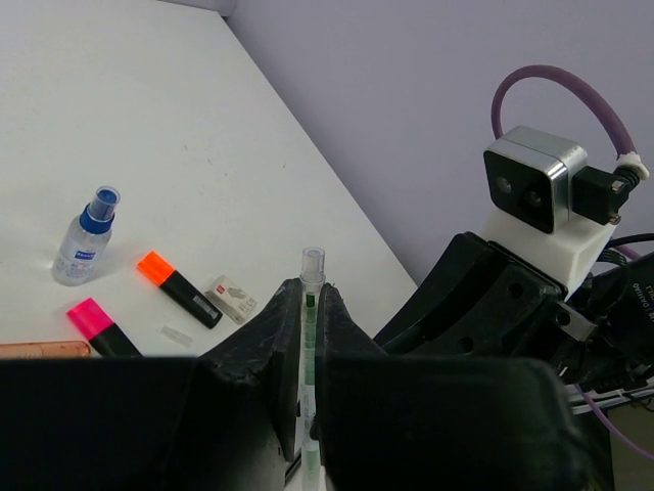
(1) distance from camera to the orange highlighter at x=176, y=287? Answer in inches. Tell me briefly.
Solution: The orange highlighter at x=176, y=287 lies at roughly 16.8 in from the camera.
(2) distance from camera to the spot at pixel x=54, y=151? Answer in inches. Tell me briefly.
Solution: The spot at pixel x=54, y=151 lies at roughly 16.9 in from the camera.
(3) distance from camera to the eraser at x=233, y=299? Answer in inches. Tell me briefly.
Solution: The eraser at x=233, y=299 lies at roughly 18.3 in from the camera.
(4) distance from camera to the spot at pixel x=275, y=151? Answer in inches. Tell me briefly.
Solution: The spot at pixel x=275, y=151 lies at roughly 27.2 in from the camera.
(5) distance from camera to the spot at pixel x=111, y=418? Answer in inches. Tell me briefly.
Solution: The spot at pixel x=111, y=418 lies at roughly 1.2 in from the camera.
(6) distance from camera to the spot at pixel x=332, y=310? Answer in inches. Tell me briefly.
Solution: The spot at pixel x=332, y=310 lies at roughly 4.5 in from the camera.
